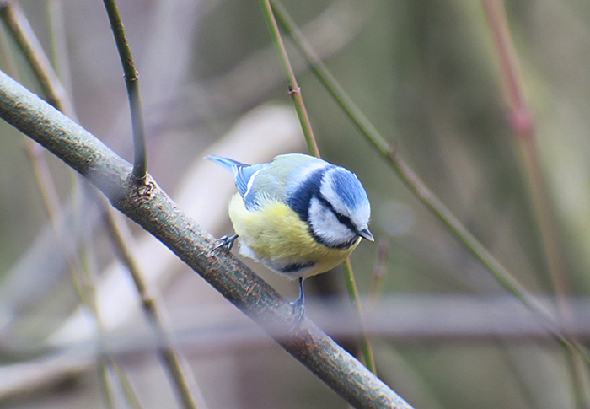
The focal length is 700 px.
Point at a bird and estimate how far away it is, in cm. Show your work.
Pixel: (296, 216)
Endpoints: (205, 157), (372, 239)
Apparent span = sqrt((372 - 205)^2 + (239 - 157)^2) = 186 px
True span ≈ 7.3 cm
Distance from the camera = focal length * true span / apparent span = 700 * 7.3 / 186 = 27.5 cm
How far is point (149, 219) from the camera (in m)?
0.208
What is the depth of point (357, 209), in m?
0.261
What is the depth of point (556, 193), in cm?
39.5
